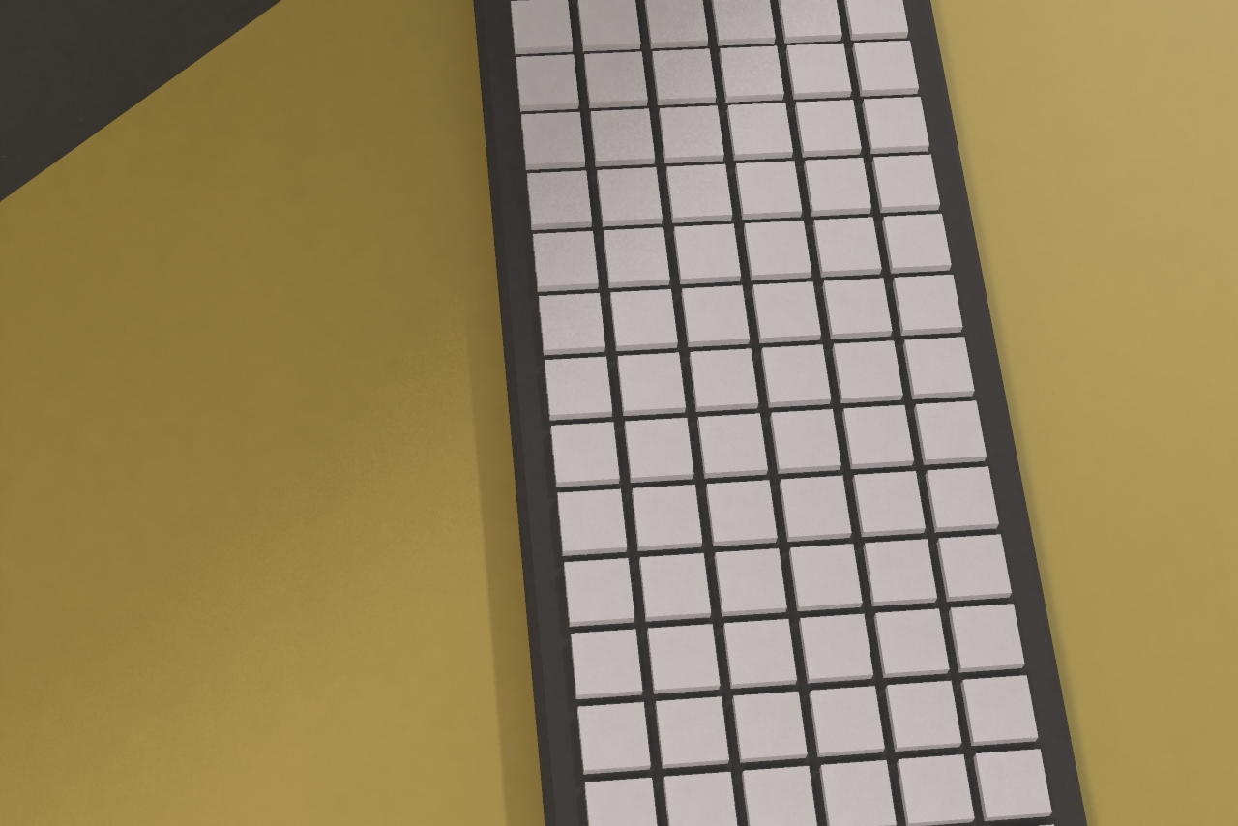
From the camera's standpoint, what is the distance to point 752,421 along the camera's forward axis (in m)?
0.621

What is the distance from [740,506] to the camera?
23.99 inches

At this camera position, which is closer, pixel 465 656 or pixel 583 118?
pixel 465 656

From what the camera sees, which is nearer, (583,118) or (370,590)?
(370,590)

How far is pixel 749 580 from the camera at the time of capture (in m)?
0.600

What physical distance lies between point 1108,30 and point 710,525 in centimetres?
20.8

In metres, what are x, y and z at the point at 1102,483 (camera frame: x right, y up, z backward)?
(0.128, -0.019, -0.638)

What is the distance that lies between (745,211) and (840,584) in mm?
110

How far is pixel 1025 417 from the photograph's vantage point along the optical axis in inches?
25.42

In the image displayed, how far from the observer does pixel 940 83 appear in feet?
2.218

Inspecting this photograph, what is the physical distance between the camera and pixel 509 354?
2.065ft

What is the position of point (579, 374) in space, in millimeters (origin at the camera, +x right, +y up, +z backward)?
(-10, 10, -623)

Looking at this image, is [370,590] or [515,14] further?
[515,14]

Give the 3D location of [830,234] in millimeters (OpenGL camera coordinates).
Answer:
(57, 48, -648)

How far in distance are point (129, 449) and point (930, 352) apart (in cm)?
21.0

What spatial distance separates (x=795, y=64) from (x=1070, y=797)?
0.218 m

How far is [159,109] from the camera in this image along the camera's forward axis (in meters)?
0.671

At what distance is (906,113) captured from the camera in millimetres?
667

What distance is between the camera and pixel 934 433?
0.622 metres

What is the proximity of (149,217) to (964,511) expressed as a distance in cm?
23.3

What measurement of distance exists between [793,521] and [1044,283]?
112 millimetres
